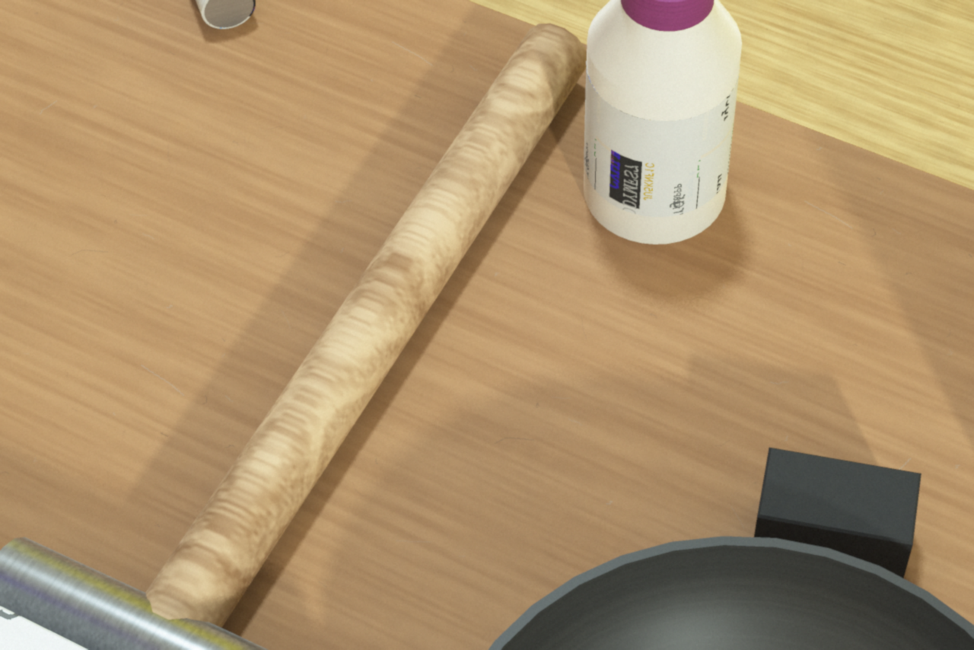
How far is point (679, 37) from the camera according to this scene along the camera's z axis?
0.669 m

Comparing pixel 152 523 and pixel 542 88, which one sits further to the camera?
pixel 542 88

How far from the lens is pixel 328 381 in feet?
2.212

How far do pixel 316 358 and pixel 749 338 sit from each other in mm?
146

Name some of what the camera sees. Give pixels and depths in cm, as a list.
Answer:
- block [840, 507]: 63.7 cm

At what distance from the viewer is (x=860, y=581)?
1.994 ft

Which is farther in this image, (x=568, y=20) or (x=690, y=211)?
(x=568, y=20)

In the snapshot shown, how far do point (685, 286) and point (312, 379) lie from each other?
137mm

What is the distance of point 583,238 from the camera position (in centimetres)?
73.9

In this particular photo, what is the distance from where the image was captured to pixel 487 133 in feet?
2.412

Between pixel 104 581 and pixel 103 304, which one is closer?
pixel 104 581

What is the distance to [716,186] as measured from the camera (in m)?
0.726

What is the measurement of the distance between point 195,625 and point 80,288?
15.6cm

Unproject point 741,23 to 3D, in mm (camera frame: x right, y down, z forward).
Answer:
(228, -270, 1897)

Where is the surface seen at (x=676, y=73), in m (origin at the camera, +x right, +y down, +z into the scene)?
(0.060, -0.080, 0.674)

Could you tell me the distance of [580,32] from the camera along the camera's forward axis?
6.215 feet

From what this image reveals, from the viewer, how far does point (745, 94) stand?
1.846 meters

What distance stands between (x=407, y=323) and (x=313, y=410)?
49 mm
